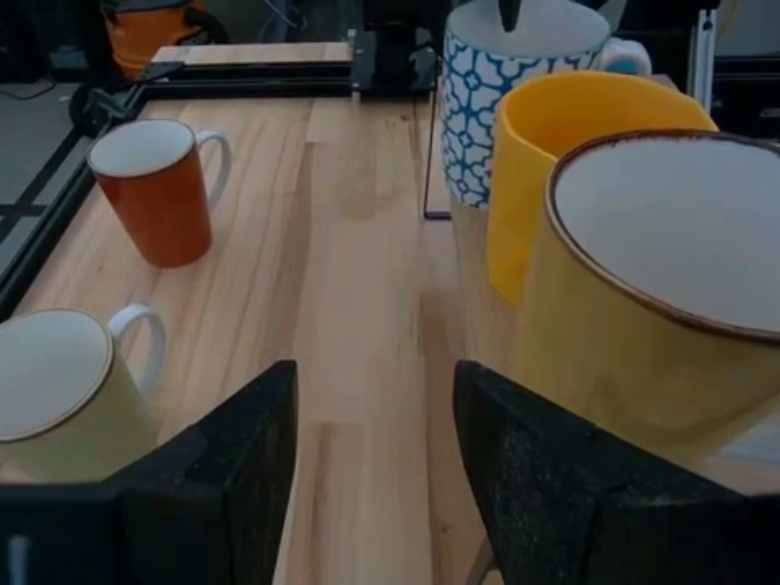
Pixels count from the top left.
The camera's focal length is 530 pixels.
Sharing only one half of the picture, left or right, which half would mostly leave out the orange mug? -> Right
If this picture were rotated 90 degrees clockwise, which of the orange mug or the handle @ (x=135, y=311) would be further left? -> The handle
Would turning the camera right swing it toward or away from the orange mug? -> Away from
